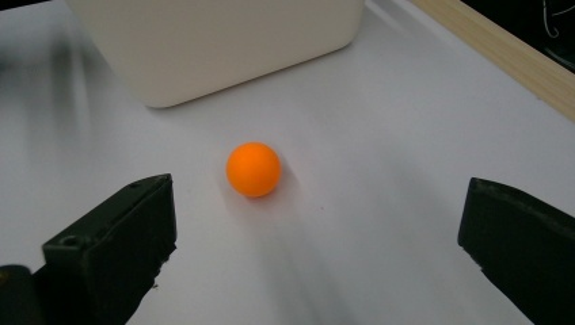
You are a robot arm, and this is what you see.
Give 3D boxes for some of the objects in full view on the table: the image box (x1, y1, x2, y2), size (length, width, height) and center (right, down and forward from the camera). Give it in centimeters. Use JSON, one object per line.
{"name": "orange ball", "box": [226, 142, 281, 198], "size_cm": [3.6, 3.2, 3.7], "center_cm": [-2.3, 1.0, 21.7]}

